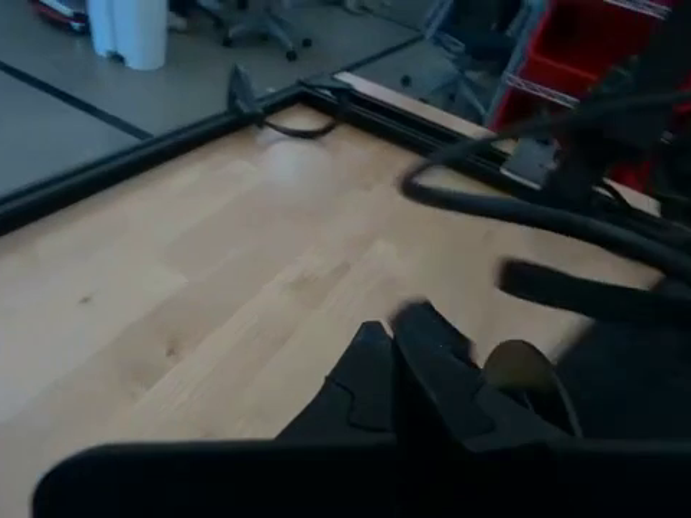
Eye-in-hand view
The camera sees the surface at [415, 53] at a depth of 371.7 cm.
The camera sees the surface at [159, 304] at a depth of 32.0 cm.
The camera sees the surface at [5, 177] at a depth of 162.3 cm.
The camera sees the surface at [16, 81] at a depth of 216.4 cm.
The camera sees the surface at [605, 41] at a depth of 155.7 cm.
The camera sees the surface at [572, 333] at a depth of 39.3 cm.
